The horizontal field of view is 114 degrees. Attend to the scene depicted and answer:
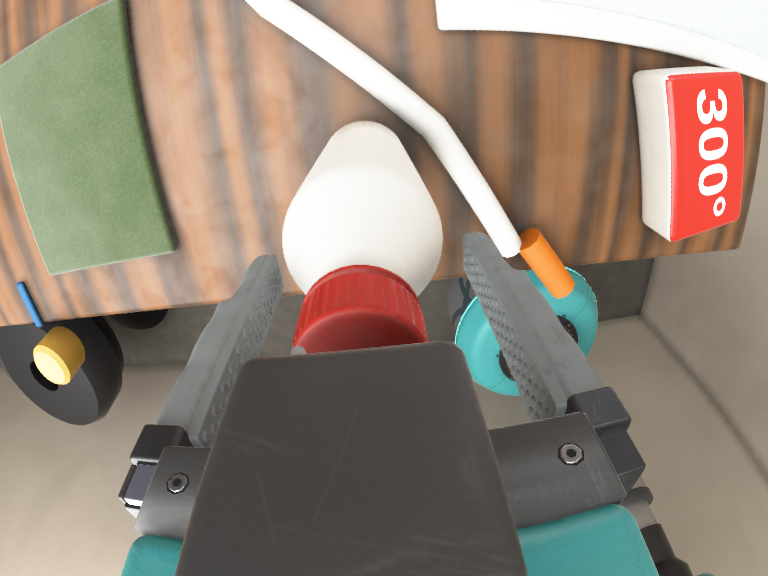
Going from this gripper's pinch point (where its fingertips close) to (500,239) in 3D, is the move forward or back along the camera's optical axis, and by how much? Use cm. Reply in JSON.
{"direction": "forward", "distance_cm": 11.9}

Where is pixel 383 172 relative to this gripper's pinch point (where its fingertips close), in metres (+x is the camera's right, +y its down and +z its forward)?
(0.006, -0.025, -0.048)

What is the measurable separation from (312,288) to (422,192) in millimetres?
56

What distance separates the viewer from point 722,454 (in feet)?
2.308

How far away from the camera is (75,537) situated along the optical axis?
0.659 metres

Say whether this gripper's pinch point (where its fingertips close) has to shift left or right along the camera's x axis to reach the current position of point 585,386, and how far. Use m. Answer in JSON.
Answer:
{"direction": "right", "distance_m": 0.052}

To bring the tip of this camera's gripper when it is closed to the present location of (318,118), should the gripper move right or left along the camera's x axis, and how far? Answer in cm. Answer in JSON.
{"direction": "left", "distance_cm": 4.1}

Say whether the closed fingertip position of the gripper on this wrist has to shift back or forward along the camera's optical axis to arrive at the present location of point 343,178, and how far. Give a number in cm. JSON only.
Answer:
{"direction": "back", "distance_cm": 5.1}

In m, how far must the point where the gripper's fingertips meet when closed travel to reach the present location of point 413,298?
0.082

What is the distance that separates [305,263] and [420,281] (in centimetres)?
3.5

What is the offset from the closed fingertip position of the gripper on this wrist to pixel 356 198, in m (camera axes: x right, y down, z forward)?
(-0.002, -0.014, -0.057)

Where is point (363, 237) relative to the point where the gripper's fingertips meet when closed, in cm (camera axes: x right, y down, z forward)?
(0.0, -0.1, -6.5)

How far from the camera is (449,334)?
1.282 meters

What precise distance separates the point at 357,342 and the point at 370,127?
176mm

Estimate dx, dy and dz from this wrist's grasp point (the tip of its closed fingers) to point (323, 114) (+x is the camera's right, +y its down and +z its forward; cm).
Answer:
(-3.7, -11.0, 8.4)

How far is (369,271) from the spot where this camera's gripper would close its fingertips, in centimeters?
8.0

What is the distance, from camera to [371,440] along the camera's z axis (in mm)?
37

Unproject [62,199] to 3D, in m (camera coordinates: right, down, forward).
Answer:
(-0.285, -0.079, 0.255)

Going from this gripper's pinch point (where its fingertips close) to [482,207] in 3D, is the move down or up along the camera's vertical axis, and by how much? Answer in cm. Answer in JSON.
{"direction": "up", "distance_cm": 4.7}

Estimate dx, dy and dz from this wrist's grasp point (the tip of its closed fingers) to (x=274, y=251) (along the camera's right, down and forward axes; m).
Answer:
(-0.083, -0.017, 0.136)
